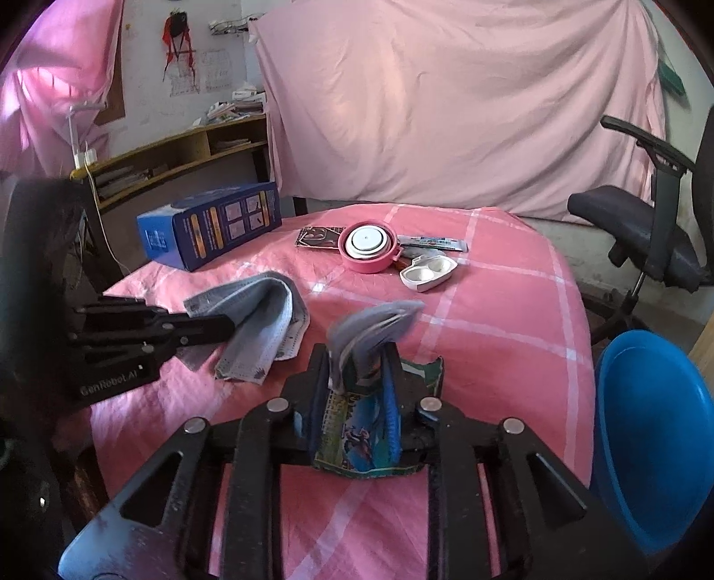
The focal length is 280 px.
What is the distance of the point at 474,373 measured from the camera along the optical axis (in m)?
0.14

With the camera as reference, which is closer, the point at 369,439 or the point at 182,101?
the point at 369,439

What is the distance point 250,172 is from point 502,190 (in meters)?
1.40

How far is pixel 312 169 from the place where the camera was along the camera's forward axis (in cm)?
130.1

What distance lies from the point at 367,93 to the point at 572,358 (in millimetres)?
1226

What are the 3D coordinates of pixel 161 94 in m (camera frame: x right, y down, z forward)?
(-0.957, -0.949, 0.860)

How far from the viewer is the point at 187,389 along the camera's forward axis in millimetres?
158

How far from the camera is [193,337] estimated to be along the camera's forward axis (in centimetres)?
14.7

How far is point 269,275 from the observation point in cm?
17.9

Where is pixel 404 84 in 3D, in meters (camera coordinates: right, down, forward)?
(0.210, -0.826, 0.898)

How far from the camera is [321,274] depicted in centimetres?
25.9

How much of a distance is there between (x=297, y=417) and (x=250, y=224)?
34.6cm

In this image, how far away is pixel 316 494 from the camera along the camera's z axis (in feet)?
0.33

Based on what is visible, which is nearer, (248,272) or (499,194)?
(248,272)

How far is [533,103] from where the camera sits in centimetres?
68.4

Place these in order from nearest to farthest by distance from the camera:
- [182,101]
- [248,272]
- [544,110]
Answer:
[248,272]
[544,110]
[182,101]

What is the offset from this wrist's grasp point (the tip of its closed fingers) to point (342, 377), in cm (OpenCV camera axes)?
(-0.6, 0.9, 0.1)

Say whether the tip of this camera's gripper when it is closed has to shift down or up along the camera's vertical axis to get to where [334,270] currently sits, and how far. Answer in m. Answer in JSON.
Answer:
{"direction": "up", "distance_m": 0.050}

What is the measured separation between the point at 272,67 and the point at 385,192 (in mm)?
910

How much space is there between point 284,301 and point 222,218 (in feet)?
0.69

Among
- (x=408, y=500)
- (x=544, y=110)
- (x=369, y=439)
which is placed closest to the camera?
(x=408, y=500)

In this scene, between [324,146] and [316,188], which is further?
[316,188]

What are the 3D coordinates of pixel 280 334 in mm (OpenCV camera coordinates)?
(-44, 31, 162)

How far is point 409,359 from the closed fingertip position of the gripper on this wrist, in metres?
0.05

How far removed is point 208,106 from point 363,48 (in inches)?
34.49

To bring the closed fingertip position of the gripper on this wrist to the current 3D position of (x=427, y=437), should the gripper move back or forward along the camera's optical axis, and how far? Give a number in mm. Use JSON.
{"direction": "back", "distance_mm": 61}

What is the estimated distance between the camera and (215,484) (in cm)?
5.3
